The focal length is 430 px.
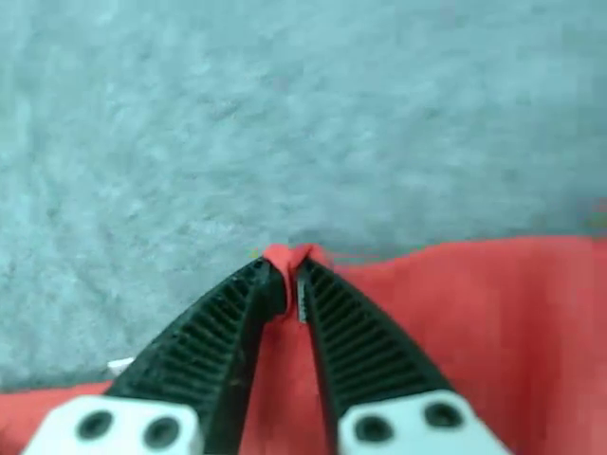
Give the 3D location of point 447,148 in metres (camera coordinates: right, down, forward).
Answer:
(0.041, -0.020, 0.120)

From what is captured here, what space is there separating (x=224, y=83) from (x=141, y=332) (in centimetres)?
8.0

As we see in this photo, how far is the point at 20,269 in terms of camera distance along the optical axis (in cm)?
13.4

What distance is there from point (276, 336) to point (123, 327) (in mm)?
48

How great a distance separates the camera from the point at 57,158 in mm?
126

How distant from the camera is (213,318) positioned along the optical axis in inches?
4.11

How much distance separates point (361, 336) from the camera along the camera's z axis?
0.098 meters

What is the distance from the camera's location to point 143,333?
135mm

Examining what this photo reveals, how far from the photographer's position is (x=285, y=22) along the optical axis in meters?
0.115

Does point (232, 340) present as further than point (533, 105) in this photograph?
No

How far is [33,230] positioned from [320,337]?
9.4cm

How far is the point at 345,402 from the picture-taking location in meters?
0.081

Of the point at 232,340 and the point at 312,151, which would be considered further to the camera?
the point at 312,151

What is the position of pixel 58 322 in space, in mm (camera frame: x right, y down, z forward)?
(-76, 32, 136)

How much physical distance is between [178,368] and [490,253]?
0.085 m

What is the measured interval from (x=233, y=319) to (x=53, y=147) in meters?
0.075

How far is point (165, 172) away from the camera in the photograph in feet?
0.411

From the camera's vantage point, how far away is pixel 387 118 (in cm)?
11.9

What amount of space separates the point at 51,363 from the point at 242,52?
0.374 ft

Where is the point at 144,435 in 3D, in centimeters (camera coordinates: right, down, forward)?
(-2.5, 3.5, 7.1)
